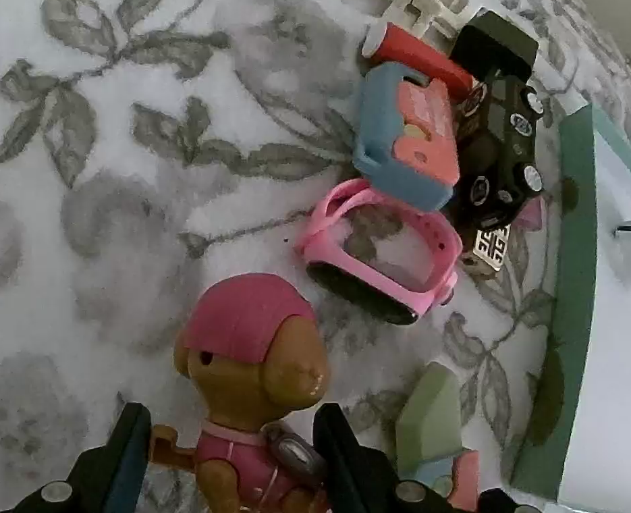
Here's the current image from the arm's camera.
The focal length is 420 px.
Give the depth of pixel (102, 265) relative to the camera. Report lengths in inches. I'd estimate 4.9 inches.
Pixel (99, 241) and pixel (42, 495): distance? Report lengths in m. Looks like 0.088 meters.
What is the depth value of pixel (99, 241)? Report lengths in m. Estimated at 0.126 meters.
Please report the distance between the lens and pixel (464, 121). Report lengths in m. Maybe 0.163 meters.
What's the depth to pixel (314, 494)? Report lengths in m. It's 0.097 meters away.
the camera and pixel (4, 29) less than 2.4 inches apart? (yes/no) No.
